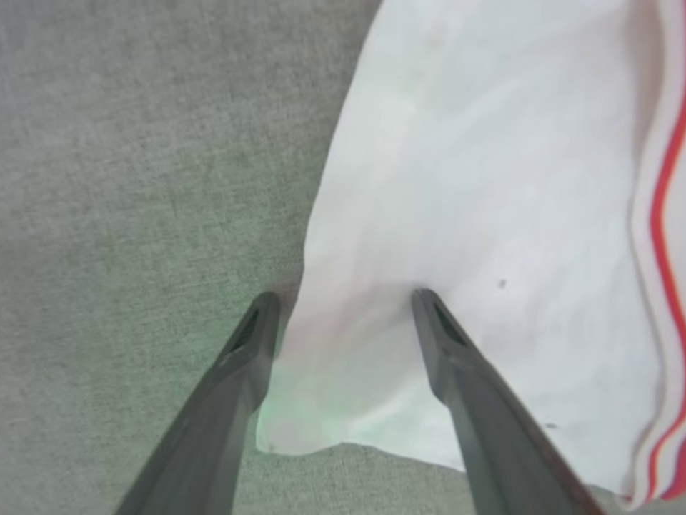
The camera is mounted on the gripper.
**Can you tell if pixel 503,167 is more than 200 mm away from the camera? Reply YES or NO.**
NO

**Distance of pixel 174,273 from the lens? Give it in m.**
0.110 m

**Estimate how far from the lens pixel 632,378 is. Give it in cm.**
11.9 cm

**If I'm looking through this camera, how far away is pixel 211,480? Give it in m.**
0.060 m

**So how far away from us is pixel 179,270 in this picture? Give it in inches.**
4.3 in

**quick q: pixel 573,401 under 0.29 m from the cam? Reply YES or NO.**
YES

